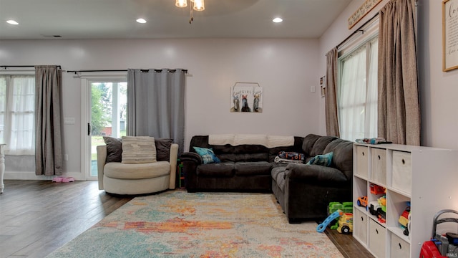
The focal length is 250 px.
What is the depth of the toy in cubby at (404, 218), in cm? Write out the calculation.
Edge pixels: (407, 201), (405, 235)
Real span ≈ 24.1 cm
Span in the image = √((407 − 405)² + (235 − 201)²) = 34 px
Distance from the camera = focal length × real span ÷ span in the image = 250 × 24.1 ÷ 34 = 177.2 cm
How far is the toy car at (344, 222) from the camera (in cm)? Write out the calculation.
Edge pixels: (345, 212), (345, 233)
Real span ≈ 20.5 cm
Span in the image = 233 − 212 = 21 px
Distance from the camera = focal length × real span ÷ span in the image = 250 × 20.5 ÷ 21 = 244.0 cm
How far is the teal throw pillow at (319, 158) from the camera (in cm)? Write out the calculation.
Edge pixels: (308, 161), (331, 163)
Real span ≈ 27.0 cm
Span in the image = √((331 − 308)² + (163 − 161)²) = 23 px
Distance from the camera = focal length × real span ÷ span in the image = 250 × 27.0 ÷ 23 = 293.5 cm
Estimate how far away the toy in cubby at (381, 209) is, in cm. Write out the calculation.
Edge pixels: (382, 195), (382, 222)
Real span ≈ 21.3 cm
Span in the image = 222 − 195 = 27 px
Distance from the camera = focal length × real span ÷ span in the image = 250 × 21.3 ÷ 27 = 197.2 cm
